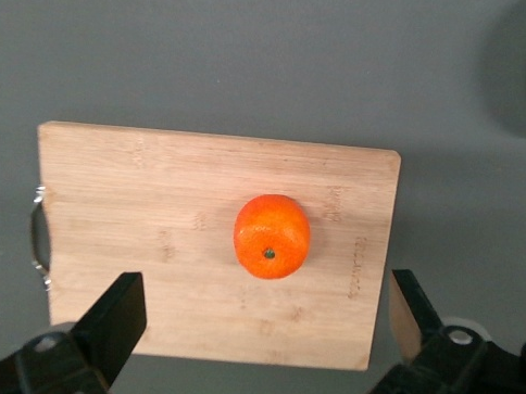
**Which is physically smaller: the orange @ <272, 236>, or the board @ <141, 212>?**
the orange

**Relative position in the image: is the board @ <141, 212> right or left of the orange @ <272, 236>?**
left

